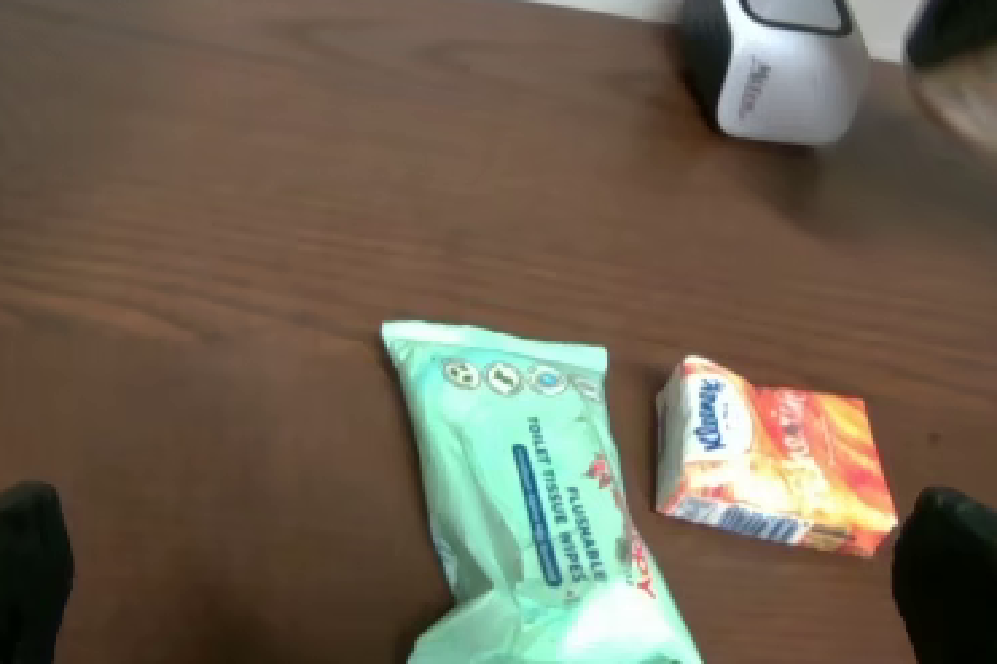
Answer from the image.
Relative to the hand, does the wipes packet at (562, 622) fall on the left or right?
Right.
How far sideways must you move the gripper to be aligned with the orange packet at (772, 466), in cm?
Right: 9.8 cm.
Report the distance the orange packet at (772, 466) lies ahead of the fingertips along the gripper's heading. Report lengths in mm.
Approximately 152 mm.
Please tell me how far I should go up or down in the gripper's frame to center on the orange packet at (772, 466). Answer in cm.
Down: 12.5 cm.
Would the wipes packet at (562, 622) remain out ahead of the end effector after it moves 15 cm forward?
Nope.
